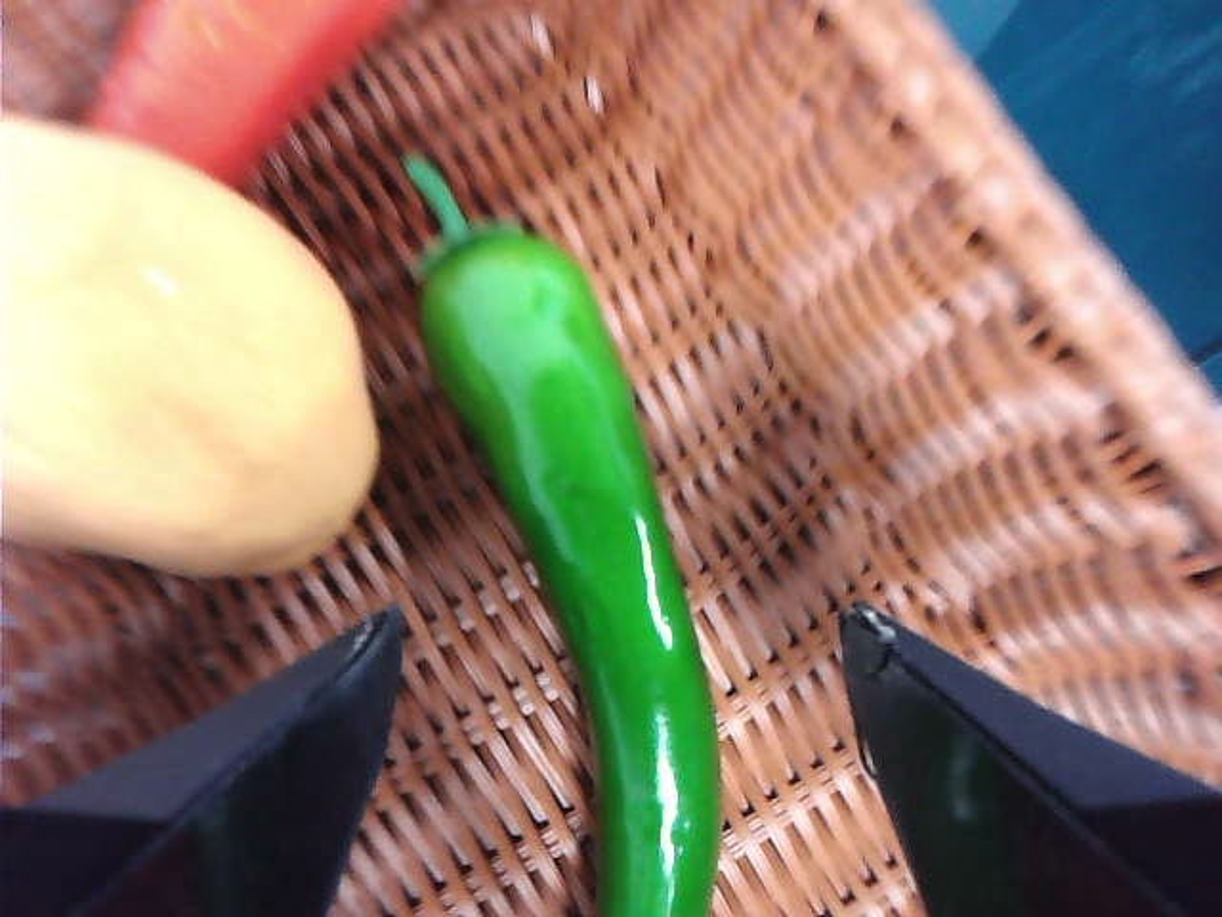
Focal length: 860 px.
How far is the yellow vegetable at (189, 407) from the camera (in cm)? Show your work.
Real size ≈ 6.2 cm
Edge pixels: (189, 169), (189, 575)
Size in pixels = 575 - 169 = 406 px
Depth = focal length · real size / size in pixels = 860 · 6.2 / 406 = 13.1 cm
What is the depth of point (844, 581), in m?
0.180
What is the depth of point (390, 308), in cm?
18.2
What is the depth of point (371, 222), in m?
0.185
